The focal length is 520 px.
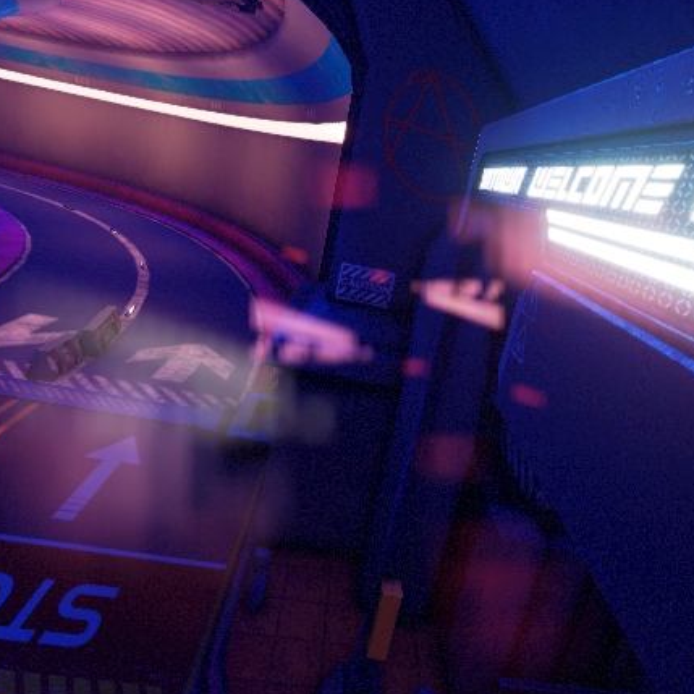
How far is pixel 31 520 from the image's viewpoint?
9.62 meters

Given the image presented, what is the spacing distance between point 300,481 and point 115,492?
154 inches

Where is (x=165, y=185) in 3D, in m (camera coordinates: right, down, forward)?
(-14.29, -13.12, 42.37)

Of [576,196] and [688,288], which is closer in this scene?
[688,288]

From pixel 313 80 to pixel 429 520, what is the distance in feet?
66.5

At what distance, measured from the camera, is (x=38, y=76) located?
45.8m

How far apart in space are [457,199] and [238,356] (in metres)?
11.7

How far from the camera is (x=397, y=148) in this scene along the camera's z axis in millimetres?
7736

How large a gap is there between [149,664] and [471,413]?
5508mm

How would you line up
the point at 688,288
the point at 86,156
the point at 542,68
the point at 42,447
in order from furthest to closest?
1. the point at 86,156
2. the point at 42,447
3. the point at 542,68
4. the point at 688,288

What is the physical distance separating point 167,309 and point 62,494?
11.8m

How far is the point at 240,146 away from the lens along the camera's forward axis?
35.0 metres

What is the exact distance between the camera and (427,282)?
785 centimetres

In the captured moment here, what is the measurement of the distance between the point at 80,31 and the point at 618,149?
46.5 meters

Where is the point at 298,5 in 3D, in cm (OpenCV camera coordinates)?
(-132, -972, 1431)

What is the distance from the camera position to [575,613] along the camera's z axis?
6981 mm

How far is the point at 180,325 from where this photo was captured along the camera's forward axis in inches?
778

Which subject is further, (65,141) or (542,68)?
(65,141)

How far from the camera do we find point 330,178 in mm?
22827

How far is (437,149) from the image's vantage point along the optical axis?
7715 mm

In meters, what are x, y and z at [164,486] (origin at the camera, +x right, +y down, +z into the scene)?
(-3.60, 2.75, 11.02)

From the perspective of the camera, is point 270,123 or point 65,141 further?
point 65,141

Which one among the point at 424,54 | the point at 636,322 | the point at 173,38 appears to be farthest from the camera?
the point at 173,38
